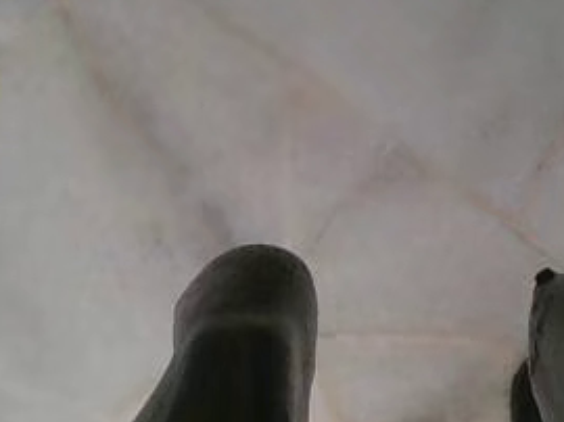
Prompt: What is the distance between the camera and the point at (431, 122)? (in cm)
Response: 66.9

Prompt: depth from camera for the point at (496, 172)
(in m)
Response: 0.657

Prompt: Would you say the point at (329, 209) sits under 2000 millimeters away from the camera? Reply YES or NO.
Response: YES.

